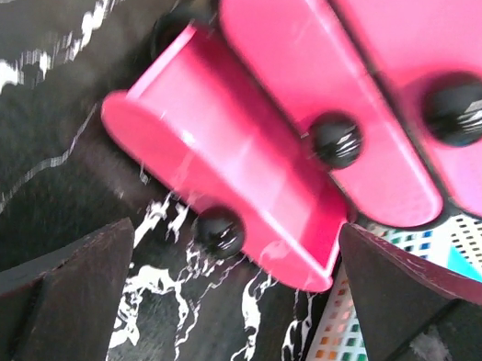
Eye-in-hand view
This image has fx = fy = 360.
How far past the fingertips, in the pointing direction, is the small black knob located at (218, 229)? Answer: 25 millimeters.
